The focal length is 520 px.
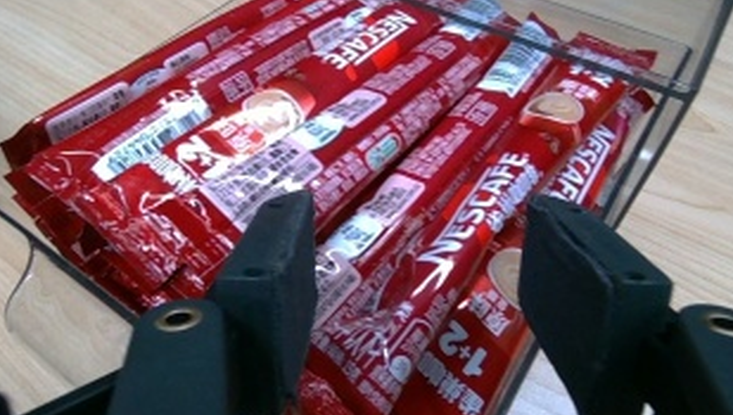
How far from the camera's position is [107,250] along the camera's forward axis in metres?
0.139

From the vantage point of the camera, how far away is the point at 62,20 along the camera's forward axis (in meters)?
0.363

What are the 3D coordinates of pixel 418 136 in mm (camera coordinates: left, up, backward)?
(-15, 20, -144)

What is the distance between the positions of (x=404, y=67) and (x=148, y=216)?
0.081m

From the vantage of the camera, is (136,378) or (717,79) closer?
(136,378)

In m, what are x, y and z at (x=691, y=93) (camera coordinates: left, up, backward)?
(-0.090, 0.032, -0.141)

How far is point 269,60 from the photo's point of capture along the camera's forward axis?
0.154m

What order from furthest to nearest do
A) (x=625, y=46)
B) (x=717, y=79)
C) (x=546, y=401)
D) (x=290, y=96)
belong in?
(x=717, y=79)
(x=546, y=401)
(x=625, y=46)
(x=290, y=96)

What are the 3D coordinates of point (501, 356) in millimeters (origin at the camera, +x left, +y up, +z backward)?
(-31, -34, -115)

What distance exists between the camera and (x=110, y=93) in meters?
0.144

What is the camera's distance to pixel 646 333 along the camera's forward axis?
0.070 meters

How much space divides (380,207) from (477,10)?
0.089m

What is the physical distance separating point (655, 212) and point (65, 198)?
0.255 metres

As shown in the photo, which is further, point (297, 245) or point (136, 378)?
point (297, 245)

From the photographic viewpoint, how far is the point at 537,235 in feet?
0.296

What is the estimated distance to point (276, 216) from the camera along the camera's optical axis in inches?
3.36

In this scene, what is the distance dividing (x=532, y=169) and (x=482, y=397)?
0.054m

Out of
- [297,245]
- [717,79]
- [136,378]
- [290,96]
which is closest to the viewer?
[136,378]

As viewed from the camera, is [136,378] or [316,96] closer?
[136,378]

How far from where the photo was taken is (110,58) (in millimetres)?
335

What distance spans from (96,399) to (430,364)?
0.066 metres

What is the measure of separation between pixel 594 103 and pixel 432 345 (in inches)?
3.28

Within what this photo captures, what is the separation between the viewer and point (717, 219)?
0.253 metres
